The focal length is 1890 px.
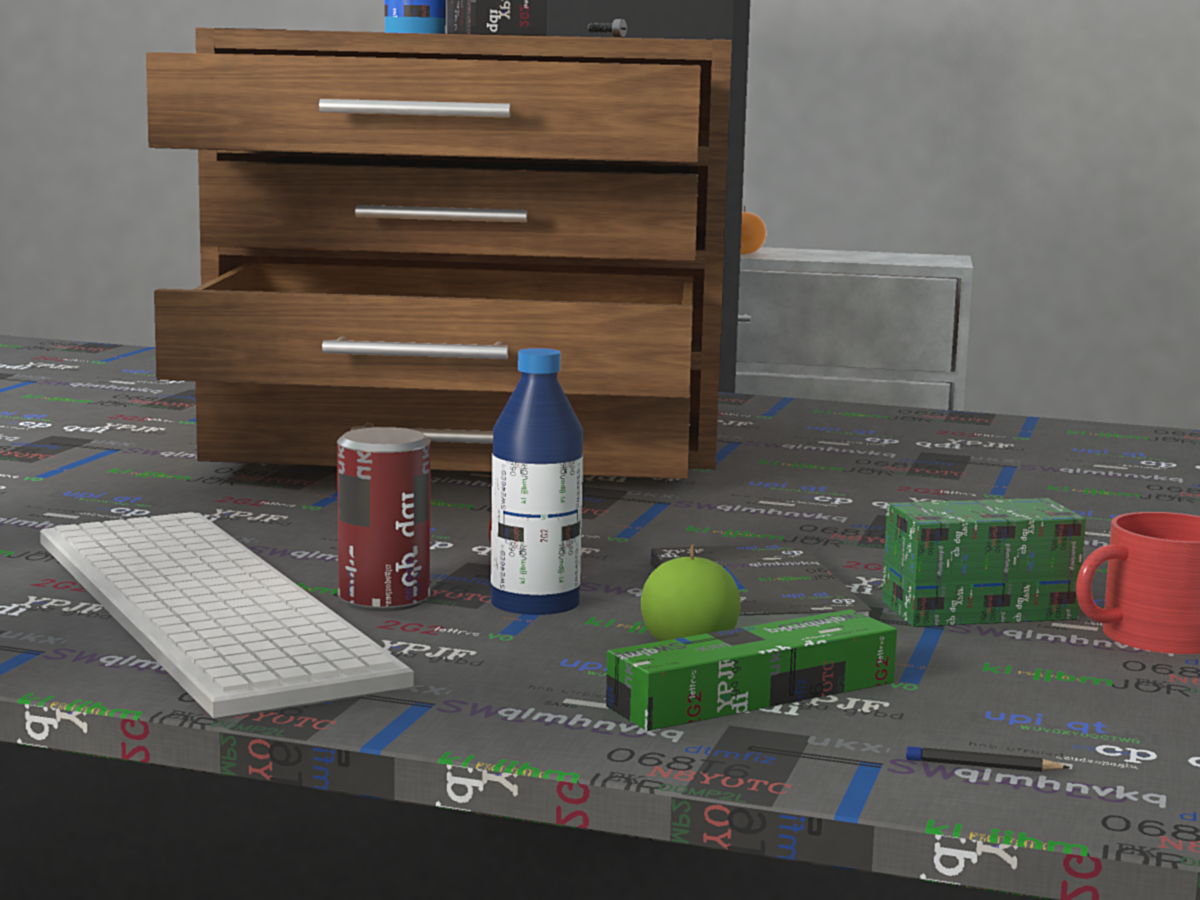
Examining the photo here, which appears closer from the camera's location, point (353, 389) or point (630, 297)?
point (353, 389)

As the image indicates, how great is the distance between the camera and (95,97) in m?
4.172

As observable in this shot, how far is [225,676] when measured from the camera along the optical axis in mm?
1159

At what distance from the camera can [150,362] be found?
2.320 m

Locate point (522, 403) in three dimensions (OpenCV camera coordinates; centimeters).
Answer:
(-5.5, -3.3, 133.3)

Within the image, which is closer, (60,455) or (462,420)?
(462,420)

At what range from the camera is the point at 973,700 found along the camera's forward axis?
119.7cm

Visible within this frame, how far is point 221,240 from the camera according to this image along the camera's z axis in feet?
5.581

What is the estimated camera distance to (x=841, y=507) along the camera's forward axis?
1.682 meters

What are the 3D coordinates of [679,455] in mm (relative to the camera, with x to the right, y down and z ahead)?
(71, 5, 1691)

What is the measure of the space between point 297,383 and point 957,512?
56.0cm

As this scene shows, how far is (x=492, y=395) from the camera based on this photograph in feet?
5.543

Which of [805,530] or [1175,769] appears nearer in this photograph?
[1175,769]

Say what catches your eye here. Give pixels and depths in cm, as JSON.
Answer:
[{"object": "box", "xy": [982, 561], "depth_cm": 134.3}, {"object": "pencil", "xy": [981, 759], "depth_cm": 108.4}]

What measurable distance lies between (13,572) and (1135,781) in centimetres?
82.9

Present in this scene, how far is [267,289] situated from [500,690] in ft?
2.595

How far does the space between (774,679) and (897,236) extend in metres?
2.883

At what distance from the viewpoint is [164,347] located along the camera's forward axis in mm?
1575
